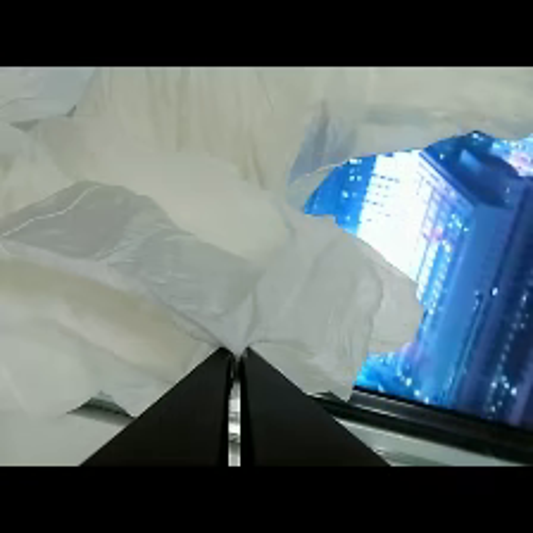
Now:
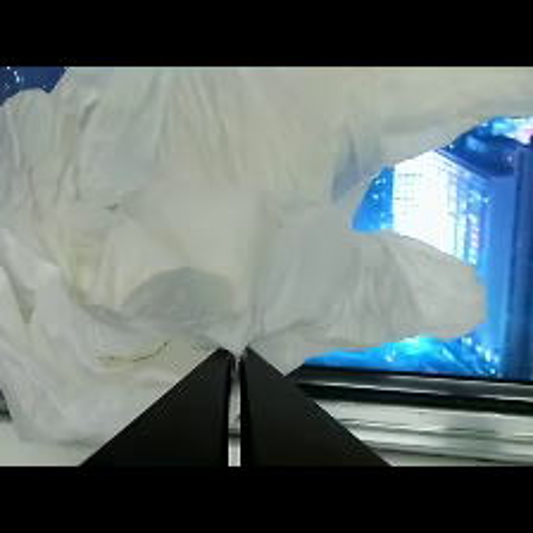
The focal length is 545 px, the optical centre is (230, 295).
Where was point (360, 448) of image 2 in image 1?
on the gripper
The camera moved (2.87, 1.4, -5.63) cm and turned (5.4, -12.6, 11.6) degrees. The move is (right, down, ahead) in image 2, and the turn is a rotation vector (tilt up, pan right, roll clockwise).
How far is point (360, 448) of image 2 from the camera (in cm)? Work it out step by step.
In image 1: it moves with the camera, so can't triangulate
Estimated depth ≈ 14.7 cm
